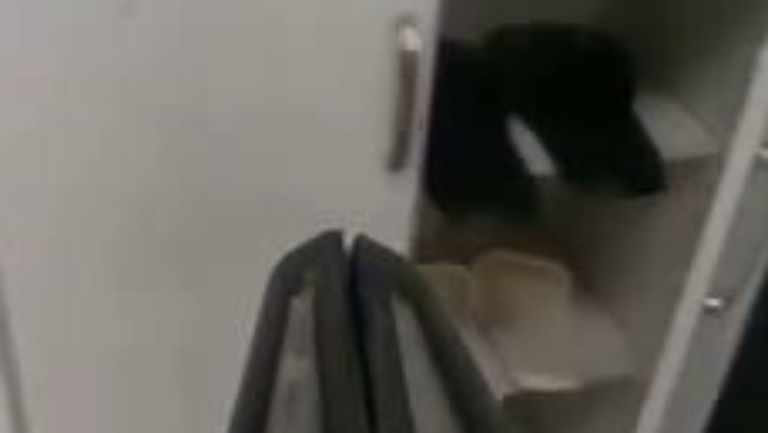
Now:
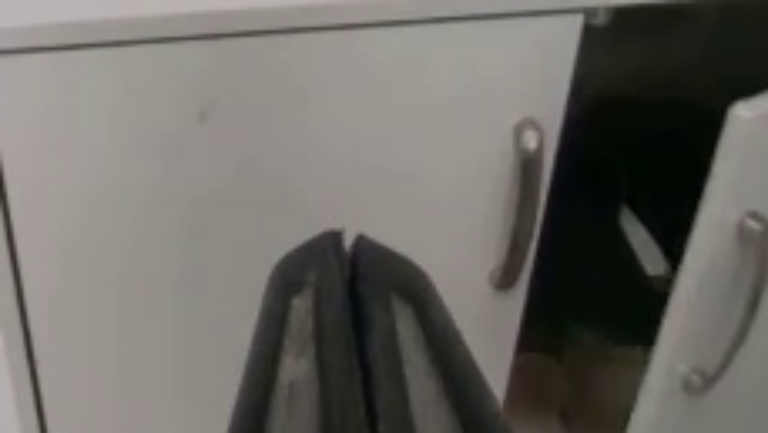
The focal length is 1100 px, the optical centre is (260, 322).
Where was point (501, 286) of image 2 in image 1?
[393, 168]
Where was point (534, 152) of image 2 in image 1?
[414, 48]
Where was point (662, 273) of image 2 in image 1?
[547, 173]
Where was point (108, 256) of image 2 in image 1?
[53, 140]
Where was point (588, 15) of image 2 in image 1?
out of view
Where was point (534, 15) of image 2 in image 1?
out of view
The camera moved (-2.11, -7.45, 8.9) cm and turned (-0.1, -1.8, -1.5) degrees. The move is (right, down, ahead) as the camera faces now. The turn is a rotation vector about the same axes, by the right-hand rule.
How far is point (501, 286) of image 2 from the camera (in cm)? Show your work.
In image 1: (393, 168)
Lens distortion: small
Corrected for the turn = (393, 168) rotated by (0.1, 1.8, 1.5) degrees = (432, 169)
Shift in y = 169 - 286 = -117 px
Pixels from centre = 169 - 322 = -153 px
Depth = (focal length * move down - pixels from centre * move ahead) / shift = (1100 * (-7.45) - (-153) * 8.9) / (-117) = (-8195 - (-1361.7)) / (-117) = -6833.3 / (-117) = 58.4 cm
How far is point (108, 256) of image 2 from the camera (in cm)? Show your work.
In image 1: (53, 140)
Lens distortion: small
Corrected for the turn = (53, 140) rotated by (0.1, 1.8, 1.5) degrees = (93, 134)
Shift in y = 134 - 256 = -122 px
Pixels from centre = 134 - 322 = -188 px
Depth = (focal length * move down - pixels from centre * move ahead) / shift = (1100 * (-7.45) - (-188) * 8.9) / (-122) = (-8195 - (-1673.2)) / (-122) = -6521.8 / (-122) = 53.5 cm
